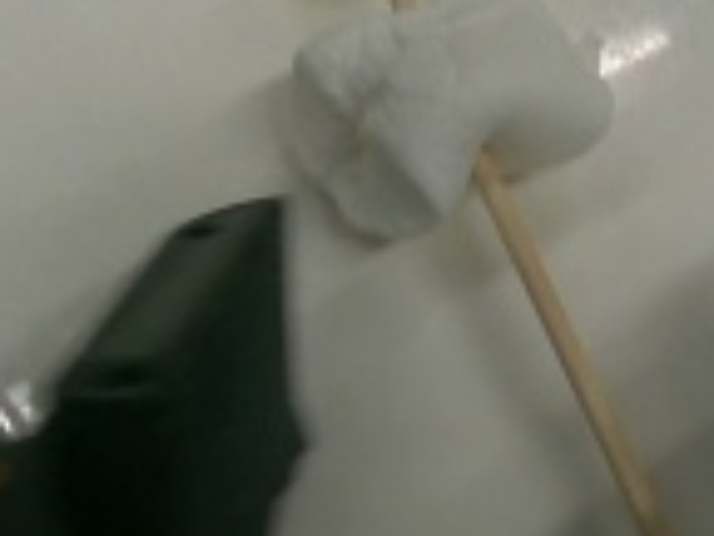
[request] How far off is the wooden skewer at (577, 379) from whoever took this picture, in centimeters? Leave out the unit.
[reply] 10.4
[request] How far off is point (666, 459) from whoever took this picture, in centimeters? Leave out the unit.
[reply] 10.8
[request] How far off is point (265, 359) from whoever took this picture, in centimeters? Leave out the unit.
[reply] 8.3
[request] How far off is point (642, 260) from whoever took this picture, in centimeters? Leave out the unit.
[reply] 11.6
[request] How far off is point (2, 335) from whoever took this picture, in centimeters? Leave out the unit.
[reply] 11.5
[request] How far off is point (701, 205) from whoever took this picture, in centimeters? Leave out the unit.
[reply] 11.8
